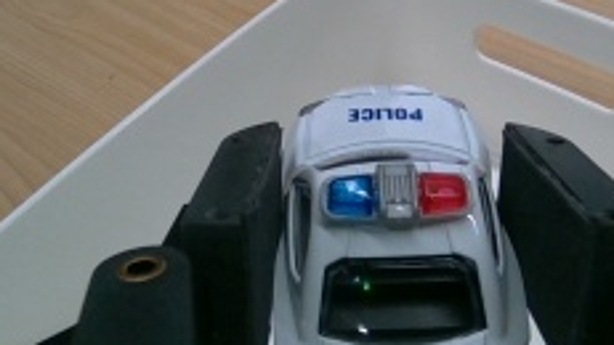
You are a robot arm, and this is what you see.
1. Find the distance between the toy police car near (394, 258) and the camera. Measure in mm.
Roughly 75 mm.
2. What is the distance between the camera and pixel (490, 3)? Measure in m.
Roughly 0.235 m.
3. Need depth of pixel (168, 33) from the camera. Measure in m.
Roughly 0.388 m.
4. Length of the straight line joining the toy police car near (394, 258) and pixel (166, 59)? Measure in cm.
Roughly 32.5 cm.
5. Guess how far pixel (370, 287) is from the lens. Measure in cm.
Roughly 7.5 cm.
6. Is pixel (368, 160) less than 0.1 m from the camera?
Yes.
